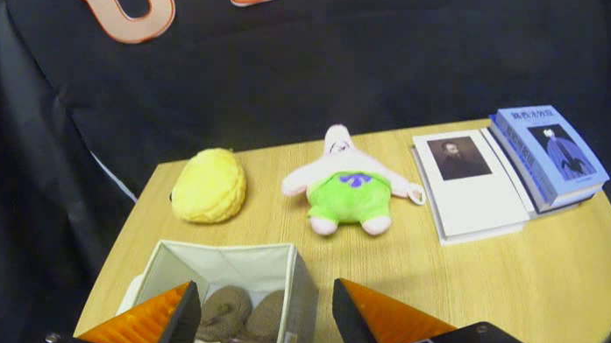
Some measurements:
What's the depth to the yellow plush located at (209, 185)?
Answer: 498 mm
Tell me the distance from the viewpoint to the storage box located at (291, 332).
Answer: 239 mm
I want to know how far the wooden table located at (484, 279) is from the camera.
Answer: 354 mm
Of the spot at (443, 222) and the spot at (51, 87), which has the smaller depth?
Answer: the spot at (443, 222)
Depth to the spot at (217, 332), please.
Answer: 305 mm
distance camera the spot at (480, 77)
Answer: 605 mm
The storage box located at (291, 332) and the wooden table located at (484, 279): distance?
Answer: 315 mm
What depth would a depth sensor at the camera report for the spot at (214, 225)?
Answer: 548 mm
